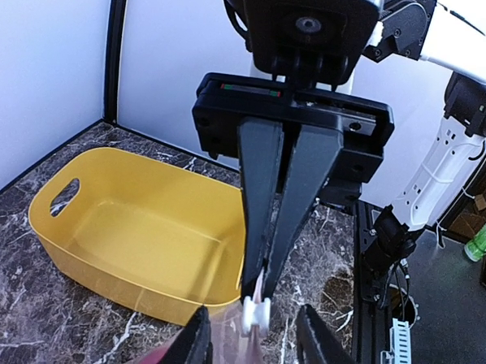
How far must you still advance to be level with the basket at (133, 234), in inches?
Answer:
The basket at (133, 234) is 11.6 inches ahead.
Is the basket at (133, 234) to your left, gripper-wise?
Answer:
Yep
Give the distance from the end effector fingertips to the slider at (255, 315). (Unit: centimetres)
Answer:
I estimate 0.5 centimetres.
